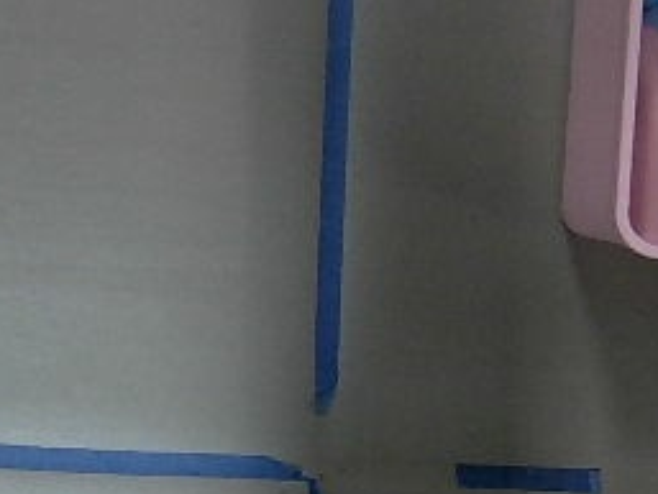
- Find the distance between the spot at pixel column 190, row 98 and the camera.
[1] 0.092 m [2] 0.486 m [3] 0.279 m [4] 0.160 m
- 2
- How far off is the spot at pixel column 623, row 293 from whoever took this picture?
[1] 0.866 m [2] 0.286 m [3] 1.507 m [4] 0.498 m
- 4
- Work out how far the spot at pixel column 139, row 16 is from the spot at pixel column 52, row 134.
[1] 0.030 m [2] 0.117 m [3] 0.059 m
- 3
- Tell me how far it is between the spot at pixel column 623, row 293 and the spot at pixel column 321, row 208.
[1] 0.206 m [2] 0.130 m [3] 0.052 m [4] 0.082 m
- 2
